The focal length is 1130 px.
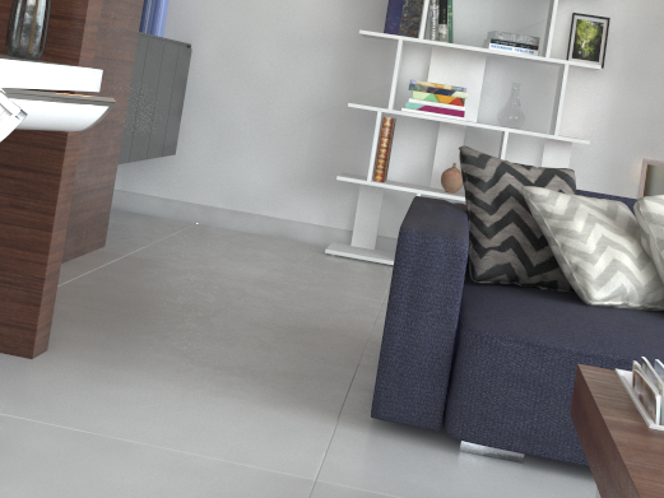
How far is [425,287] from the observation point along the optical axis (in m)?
2.76

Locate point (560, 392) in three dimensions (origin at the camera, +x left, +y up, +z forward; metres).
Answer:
(-0.52, -0.32, 2.71)

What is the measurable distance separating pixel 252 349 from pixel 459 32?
8.95 feet

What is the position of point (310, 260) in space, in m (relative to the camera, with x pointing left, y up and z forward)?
(0.10, -0.05, 5.28)

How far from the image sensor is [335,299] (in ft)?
14.5

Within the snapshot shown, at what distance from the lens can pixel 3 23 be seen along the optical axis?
284 cm

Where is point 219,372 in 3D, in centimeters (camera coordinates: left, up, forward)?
(30, -33, 312)

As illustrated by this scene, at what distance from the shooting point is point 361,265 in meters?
5.38

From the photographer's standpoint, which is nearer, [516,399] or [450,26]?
[516,399]

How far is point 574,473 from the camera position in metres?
2.78

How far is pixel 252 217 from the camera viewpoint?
584 centimetres

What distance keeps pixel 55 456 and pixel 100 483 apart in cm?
15

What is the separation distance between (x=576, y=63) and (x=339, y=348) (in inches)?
90.9

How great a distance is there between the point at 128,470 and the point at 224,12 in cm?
381

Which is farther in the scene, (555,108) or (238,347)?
(555,108)

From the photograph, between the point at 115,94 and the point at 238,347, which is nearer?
the point at 238,347

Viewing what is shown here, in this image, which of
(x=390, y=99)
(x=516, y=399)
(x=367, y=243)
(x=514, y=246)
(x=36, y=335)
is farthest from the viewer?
(x=367, y=243)

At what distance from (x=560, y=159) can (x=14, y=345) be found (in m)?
3.37

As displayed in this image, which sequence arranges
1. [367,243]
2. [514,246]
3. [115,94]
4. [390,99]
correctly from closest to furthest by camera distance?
1. [514,246]
2. [115,94]
3. [390,99]
4. [367,243]

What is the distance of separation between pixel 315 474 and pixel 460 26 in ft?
11.8

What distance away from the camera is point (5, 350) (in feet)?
9.66

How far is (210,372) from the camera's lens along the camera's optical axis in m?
3.11

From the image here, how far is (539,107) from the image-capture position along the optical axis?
5620 millimetres
